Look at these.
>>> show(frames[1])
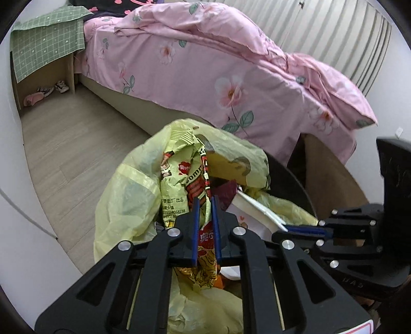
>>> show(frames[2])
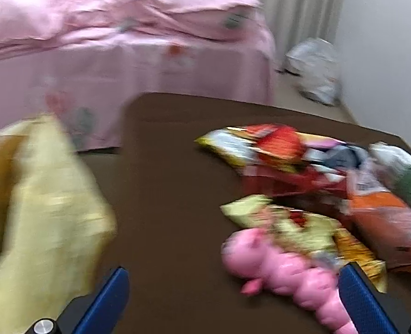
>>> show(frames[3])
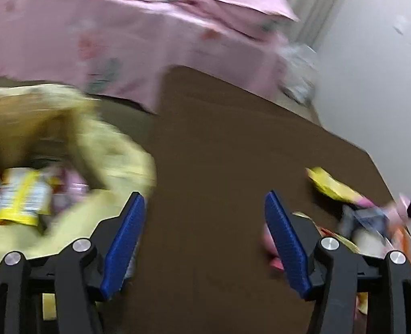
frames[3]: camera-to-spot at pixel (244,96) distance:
0.439 m
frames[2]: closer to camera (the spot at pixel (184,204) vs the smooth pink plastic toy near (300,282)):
the smooth pink plastic toy near (300,282)
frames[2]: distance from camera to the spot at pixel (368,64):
1.384 m
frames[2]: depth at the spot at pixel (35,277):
0.168 m
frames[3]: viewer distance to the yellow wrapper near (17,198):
0.200 m
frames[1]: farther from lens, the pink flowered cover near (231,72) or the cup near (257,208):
the pink flowered cover
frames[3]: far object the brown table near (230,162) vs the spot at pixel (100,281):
the brown table near (230,162)
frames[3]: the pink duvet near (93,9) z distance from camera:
0.441 m
